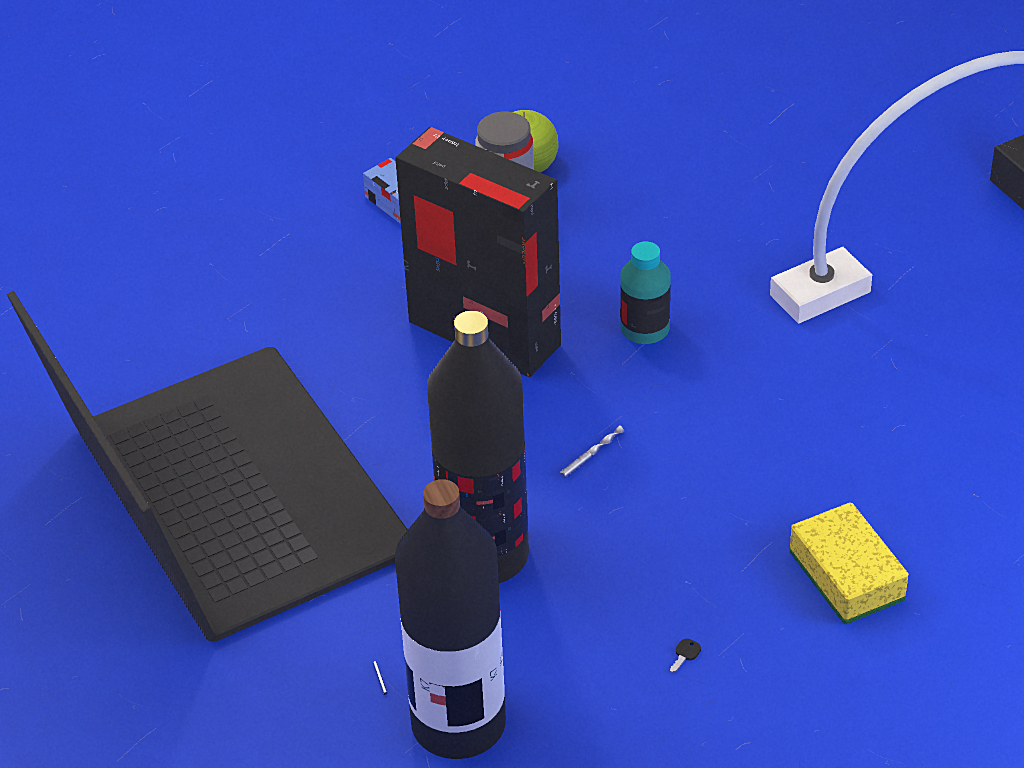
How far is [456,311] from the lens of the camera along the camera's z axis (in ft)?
8.389

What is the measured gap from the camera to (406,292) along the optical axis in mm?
2589

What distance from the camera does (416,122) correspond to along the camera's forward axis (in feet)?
9.406

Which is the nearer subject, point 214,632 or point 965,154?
point 214,632

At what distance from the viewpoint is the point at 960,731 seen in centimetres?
220.9

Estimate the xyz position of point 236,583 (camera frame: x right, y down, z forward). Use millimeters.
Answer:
(-268, 194, 2345)

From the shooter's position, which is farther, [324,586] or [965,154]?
[965,154]

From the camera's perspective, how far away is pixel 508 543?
7.610 feet

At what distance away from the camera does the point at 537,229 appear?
2.431 metres

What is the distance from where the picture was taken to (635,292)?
2536mm

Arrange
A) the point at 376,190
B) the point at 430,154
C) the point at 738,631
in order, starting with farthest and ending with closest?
the point at 376,190, the point at 430,154, the point at 738,631

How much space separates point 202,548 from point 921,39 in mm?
1148

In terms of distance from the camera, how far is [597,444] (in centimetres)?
247.0

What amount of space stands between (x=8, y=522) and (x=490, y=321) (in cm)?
53.6

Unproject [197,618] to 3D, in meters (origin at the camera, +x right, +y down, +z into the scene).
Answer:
(-0.296, 0.221, 2.274)

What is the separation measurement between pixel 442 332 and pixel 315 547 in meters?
0.329

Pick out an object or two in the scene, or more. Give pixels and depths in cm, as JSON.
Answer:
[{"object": "laptop", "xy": [237, 487], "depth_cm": 243.6}, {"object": "bottle", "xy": [451, 627], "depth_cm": 207.2}]

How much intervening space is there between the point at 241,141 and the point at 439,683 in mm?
944
